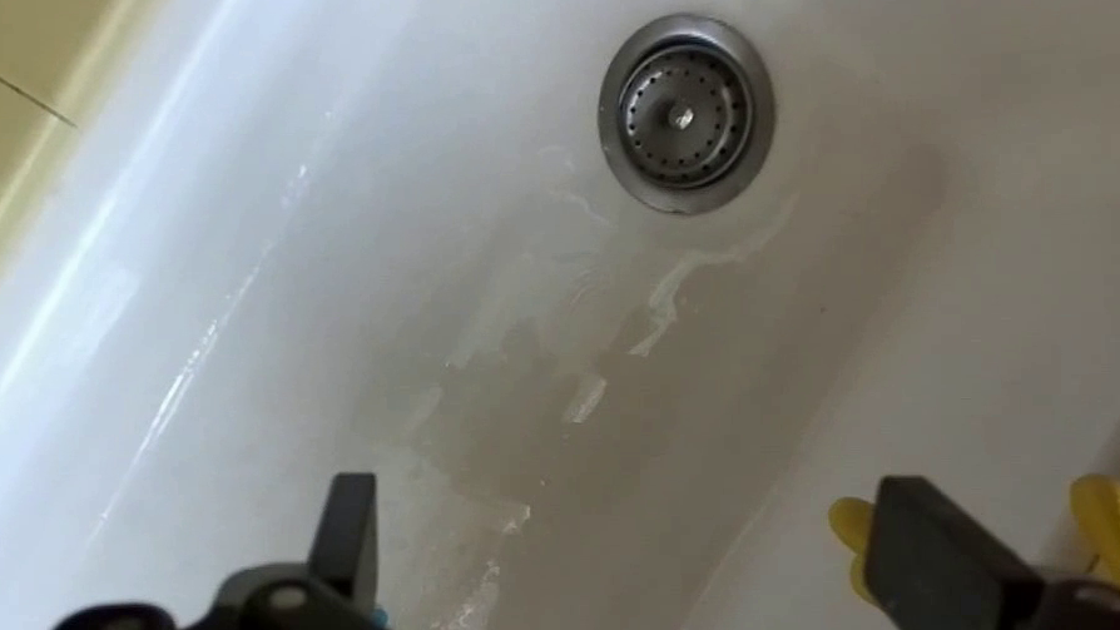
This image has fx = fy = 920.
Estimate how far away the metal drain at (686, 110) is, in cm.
52.0
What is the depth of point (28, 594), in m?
0.487
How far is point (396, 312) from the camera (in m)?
0.514
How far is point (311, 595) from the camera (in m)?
0.115
